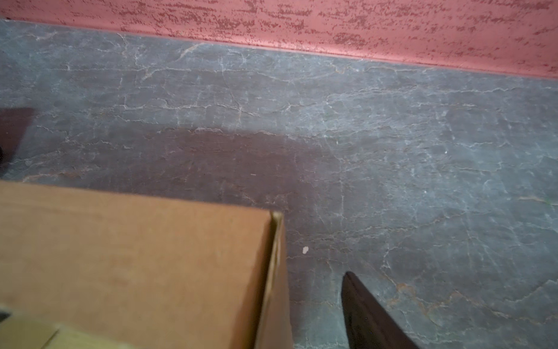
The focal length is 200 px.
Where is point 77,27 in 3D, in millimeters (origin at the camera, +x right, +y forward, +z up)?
(-377, 366, 257)

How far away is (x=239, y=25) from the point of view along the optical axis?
0.336 m

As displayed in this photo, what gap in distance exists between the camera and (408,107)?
0.915 ft

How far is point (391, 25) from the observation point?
29.4cm

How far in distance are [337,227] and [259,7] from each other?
320 millimetres

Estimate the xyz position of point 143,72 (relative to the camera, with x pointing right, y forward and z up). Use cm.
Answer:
(-21.6, 31.6, 15.3)

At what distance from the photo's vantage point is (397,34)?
0.304 m

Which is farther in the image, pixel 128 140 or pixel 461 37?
pixel 461 37

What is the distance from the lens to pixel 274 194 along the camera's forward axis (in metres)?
0.233

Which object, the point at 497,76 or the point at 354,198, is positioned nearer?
the point at 354,198

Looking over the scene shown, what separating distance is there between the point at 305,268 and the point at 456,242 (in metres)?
0.157

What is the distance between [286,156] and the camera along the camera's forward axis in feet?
0.827

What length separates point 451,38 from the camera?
0.969 feet

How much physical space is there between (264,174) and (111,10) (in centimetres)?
41.6

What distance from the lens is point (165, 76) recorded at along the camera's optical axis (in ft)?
1.022

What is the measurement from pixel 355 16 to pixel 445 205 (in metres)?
0.269

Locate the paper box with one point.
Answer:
[133, 260]

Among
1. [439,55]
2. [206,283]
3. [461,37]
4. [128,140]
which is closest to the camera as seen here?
[206,283]
